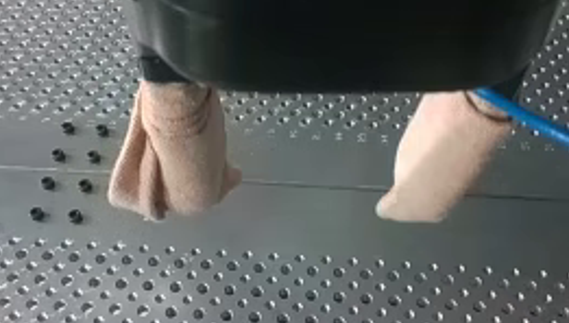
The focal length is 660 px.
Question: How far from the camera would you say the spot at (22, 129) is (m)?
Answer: 0.576

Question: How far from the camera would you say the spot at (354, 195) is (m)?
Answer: 0.538

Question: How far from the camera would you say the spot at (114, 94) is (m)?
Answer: 0.604

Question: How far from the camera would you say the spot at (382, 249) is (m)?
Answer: 0.507

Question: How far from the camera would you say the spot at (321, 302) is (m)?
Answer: 0.480

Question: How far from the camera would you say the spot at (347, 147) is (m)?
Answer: 0.569

